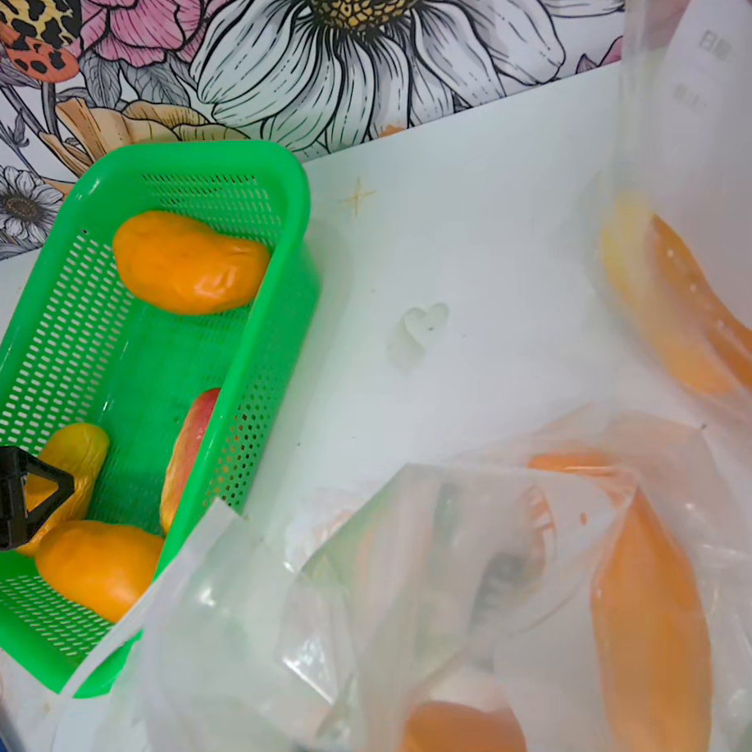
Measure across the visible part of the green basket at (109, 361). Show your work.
Real size ~ 30.3 cm
Edges: (94, 491), (239, 141)
Apparent size = sqrt((239 - 94)**2 + (491 - 141)**2) = 379 px
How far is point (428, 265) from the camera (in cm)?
41.2
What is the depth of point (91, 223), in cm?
49.1
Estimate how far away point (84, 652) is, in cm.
37.6
